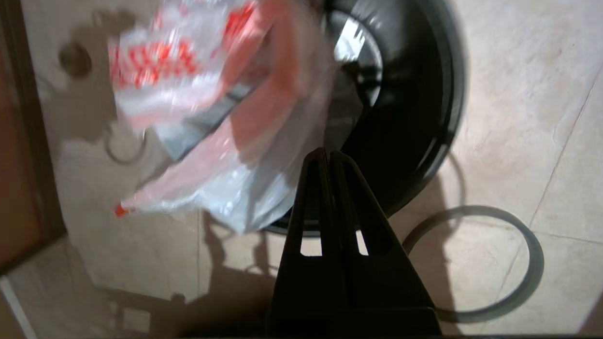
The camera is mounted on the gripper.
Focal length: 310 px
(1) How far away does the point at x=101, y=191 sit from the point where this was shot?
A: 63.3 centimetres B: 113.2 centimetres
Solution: A
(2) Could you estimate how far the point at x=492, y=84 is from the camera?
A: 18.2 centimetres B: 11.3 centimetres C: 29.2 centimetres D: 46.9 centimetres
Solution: D
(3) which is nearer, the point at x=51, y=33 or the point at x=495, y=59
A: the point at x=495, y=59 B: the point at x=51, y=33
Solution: A
